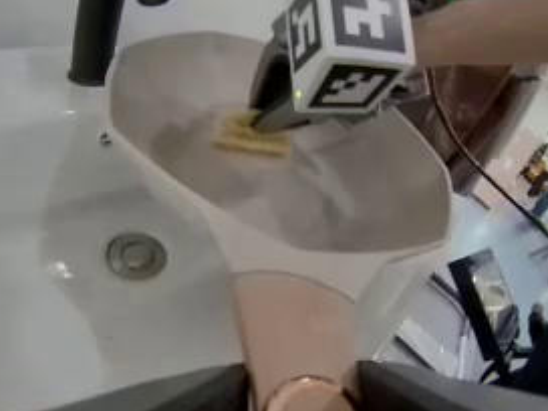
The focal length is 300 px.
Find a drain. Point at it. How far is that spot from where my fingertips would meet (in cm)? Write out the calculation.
Where the fingertips would meet: pixel (312, 359), depth ≈ 11.0 cm
Drain: pixel (133, 252), depth ≈ 28.6 cm
Ahead = object depth - fingertip depth = 28.6 - 11.0 = 17.6 cm
Right of the fingertips ≈ -16.8 cm
Down from the fingertips ≈ -2.0 cm
Straight-line distance = √(ahead² + right² + down²) = √(17.6² + (-16.8)² + (-2.0)²) = 24.4 cm
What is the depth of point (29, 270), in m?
0.222
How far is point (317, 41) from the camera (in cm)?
16.1
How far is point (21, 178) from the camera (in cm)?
21.7
